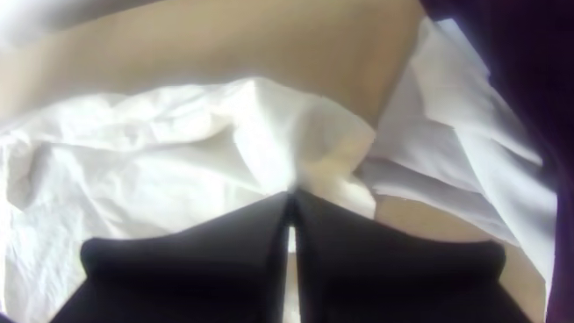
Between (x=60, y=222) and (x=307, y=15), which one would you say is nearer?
(x=307, y=15)

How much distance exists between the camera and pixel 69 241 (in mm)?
263

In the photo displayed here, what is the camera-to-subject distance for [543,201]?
4.43 inches

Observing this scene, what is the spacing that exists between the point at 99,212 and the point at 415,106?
278 millimetres

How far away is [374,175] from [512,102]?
0.095 metres

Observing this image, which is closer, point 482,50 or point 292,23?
point 482,50

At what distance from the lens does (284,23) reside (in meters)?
0.231

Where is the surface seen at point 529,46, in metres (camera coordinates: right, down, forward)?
(0.097, -0.042, 0.084)

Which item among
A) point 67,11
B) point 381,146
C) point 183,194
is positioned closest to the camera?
point 381,146

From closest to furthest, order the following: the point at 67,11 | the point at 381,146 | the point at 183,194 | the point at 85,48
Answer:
the point at 381,146 → the point at 183,194 → the point at 85,48 → the point at 67,11

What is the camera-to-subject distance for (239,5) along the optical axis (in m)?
0.245

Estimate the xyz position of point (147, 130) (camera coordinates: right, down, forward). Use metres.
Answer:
(-0.112, -0.022, 0.224)

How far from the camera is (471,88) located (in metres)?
0.132

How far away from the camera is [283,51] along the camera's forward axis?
0.228 m

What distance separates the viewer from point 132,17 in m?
0.281

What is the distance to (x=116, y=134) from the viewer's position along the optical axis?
235 mm

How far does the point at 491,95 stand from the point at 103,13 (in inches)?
31.08

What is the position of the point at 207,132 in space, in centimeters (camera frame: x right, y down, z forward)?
(-5.7, -2.0, 20.9)

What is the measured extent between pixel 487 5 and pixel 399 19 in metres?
0.118

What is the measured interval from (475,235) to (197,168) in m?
0.204

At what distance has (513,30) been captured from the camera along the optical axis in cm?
8.9

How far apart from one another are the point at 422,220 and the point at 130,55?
0.308 meters

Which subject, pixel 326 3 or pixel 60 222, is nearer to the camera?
pixel 326 3
